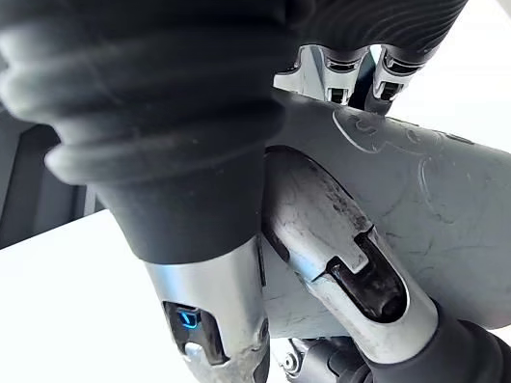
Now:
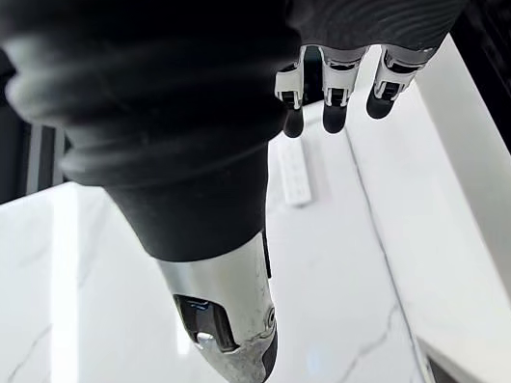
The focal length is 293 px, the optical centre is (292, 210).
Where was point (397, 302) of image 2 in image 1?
hidden
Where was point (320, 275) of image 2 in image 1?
hidden
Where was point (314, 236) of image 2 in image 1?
hidden
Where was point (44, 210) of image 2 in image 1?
hidden
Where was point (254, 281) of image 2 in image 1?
on the gripper
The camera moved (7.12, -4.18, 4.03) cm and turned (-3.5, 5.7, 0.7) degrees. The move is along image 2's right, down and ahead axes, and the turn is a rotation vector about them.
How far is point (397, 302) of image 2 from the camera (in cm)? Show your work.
Same point in image 1: hidden, so can't triangulate
Estimated depth ≈ 61.7 cm
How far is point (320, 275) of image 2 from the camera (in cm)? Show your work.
Same point in image 1: hidden, so can't triangulate
Estimated depth ≈ 65.6 cm
